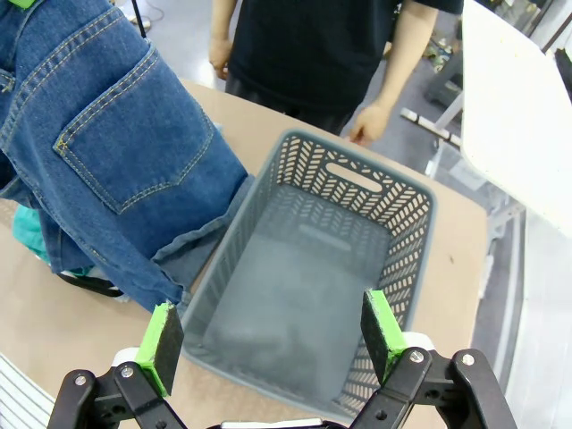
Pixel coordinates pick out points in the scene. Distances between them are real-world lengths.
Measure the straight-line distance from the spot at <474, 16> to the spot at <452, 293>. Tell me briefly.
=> Just about 1242 millimeters.
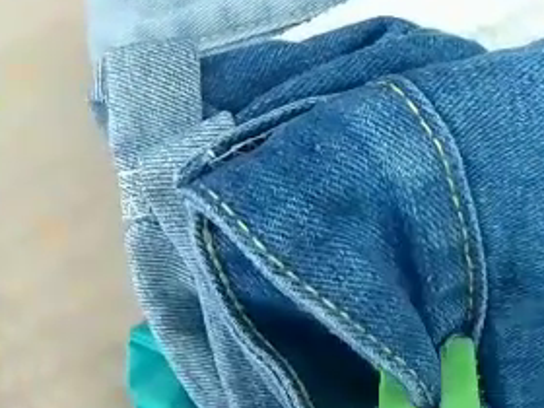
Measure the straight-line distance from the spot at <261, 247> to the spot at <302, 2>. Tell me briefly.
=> Just about 113 millimeters.
